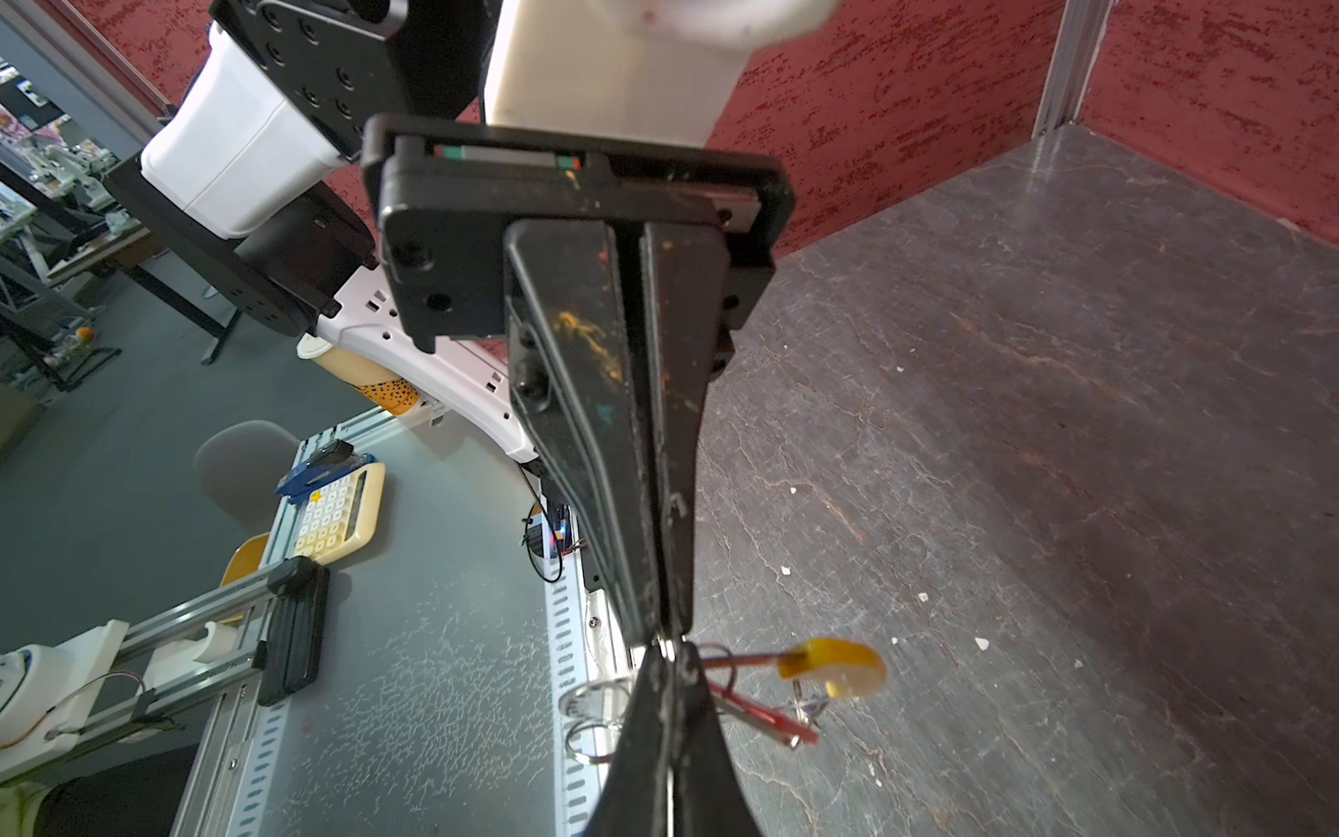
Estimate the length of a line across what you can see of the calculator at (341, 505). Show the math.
True size ~ 12.4 cm
Edge pixels: (328, 563), (350, 472)
Apparent size = sqrt((350 - 328)**2 + (563 - 472)**2) = 94 px
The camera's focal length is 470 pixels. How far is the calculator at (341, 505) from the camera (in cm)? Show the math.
Depth = focal length * true size / apparent size = 470 * 12.4 / 94 = 62.0 cm
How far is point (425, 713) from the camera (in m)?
0.486
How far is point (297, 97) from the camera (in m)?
0.181
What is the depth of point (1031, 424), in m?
0.450
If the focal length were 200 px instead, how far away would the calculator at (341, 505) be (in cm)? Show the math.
Depth = focal length * true size / apparent size = 200 * 12.4 / 94 = 26.4 cm
